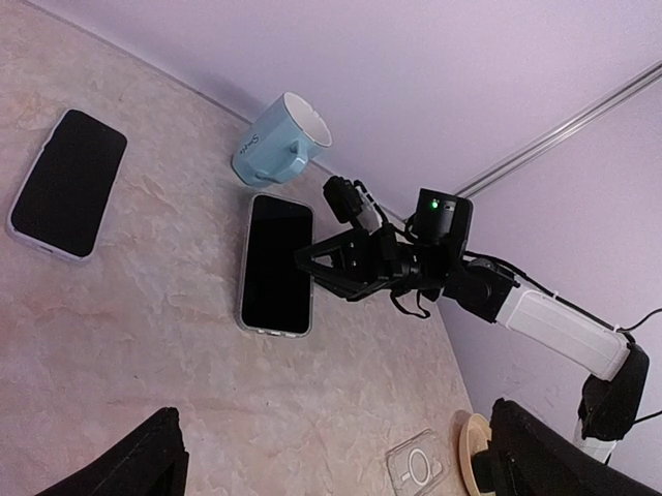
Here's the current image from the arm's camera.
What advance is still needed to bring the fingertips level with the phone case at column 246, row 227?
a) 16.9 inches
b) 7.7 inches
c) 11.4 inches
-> c
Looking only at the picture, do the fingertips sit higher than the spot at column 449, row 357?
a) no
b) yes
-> a
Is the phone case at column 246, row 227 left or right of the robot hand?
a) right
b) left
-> b
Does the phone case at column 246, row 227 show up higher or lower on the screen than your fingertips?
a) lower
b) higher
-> b
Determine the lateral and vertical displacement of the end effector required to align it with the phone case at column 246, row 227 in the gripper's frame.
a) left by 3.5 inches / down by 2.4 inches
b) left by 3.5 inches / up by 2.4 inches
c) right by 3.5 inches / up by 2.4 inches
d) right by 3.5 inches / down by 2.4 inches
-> a
